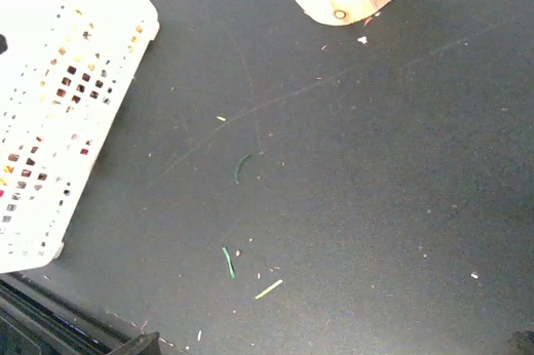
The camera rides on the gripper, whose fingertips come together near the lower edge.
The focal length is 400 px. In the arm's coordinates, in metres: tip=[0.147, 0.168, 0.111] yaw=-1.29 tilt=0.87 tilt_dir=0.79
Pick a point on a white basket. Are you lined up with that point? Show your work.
White basket: at (78, 25)
Spot straight below the gripper: (453, 341)
Gap right in the picture ≈ -0.261 m
Gap up in the picture ≈ 0.243 m
Picture right, in the arm's axes = (cos(yaw), sin(yaw)) = (cos(-1.29), sin(-1.29)) = (0.277, -0.961)
Picture up, in the arm's axes = (-sin(yaw), cos(yaw)) = (0.961, 0.277)
Move = gap right * picture right + gap up * picture up = -0.261 * (0.277, -0.961) + 0.243 * (0.961, 0.277) = (0.161, 0.318) m
Target = tip + move = (0.147, 0.168) + (0.161, 0.318) = (0.308, 0.486) m
Distance to move = sqrt(0.161^2 + 0.318^2) = 0.356 m
Lined up (within 0.02 m)? 0.356 >= 0.02, so no
